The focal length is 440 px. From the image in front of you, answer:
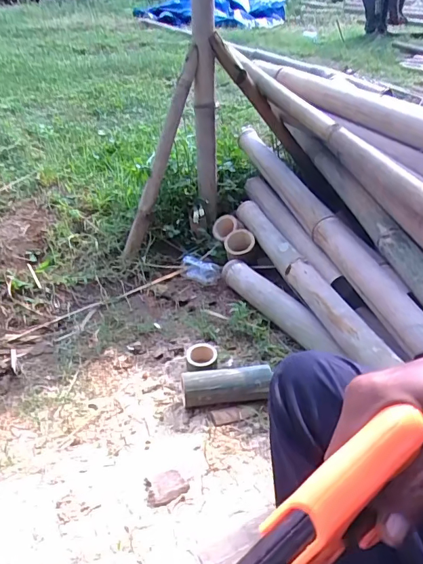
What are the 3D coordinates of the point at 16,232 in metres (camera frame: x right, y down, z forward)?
(-0.543, -0.137, 1.212)

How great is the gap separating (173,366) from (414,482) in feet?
2.24

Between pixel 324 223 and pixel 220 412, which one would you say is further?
pixel 324 223

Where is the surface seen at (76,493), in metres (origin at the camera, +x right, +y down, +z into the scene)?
(-0.205, 0.321, 0.661)

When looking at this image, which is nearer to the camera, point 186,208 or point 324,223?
point 324,223

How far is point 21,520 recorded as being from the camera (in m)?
0.63

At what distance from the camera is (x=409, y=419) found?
0.24 m

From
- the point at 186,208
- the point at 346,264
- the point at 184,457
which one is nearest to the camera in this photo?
the point at 184,457

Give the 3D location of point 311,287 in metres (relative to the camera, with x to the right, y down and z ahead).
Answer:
(0.214, 0.011, 0.930)

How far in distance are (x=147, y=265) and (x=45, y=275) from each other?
0.26 metres

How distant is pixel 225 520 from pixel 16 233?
37.00 inches

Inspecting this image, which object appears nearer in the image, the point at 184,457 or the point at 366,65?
the point at 184,457

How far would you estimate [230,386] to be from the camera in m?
0.78

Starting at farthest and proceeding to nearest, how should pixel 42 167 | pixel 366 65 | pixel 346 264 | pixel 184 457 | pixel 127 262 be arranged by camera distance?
pixel 366 65
pixel 42 167
pixel 127 262
pixel 346 264
pixel 184 457

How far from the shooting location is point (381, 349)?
0.76 metres

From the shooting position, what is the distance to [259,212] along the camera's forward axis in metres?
1.20

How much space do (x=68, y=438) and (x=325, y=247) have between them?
2.180 feet

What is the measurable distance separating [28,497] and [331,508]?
58.2 centimetres

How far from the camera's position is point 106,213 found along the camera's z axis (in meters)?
1.27

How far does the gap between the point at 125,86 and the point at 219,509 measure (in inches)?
81.70

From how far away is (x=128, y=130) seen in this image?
5.818 ft

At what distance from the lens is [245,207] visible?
121.9cm

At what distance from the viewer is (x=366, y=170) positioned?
2.958 feet
